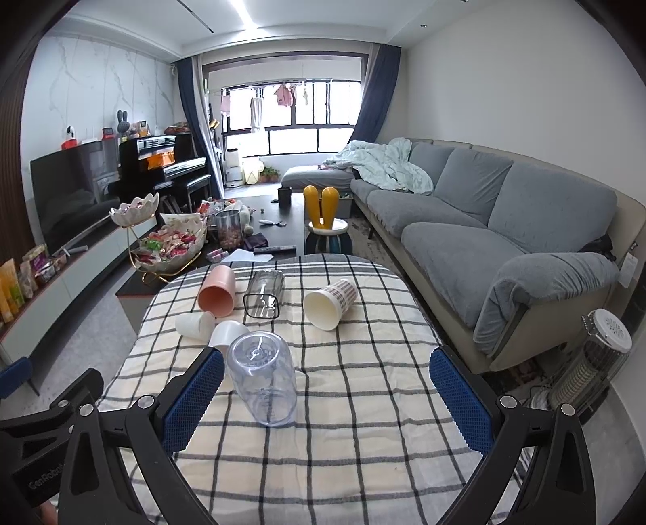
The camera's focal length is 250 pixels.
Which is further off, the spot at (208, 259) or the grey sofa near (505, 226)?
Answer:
grey sofa near (505, 226)
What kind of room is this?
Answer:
A living room
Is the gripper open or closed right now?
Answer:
Open
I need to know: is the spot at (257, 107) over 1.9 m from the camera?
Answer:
Yes.
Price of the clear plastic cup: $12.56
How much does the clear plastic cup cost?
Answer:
$12.56
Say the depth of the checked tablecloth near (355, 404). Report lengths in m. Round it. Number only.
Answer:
0.3
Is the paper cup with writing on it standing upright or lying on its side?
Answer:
Lying on its side
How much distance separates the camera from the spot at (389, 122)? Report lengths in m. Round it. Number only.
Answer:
2.9
